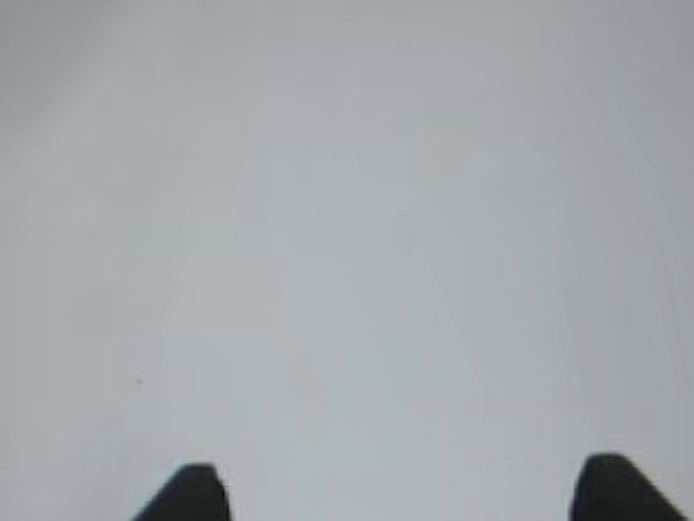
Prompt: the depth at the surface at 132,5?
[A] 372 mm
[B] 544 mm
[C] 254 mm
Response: B

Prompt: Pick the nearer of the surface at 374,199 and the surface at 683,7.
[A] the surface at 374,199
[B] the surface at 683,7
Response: A

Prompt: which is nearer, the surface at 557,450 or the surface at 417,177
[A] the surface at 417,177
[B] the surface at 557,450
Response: B

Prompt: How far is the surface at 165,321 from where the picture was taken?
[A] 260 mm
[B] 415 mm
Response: B

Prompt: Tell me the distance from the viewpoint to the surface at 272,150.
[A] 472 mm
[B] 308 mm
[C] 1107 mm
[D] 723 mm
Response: A

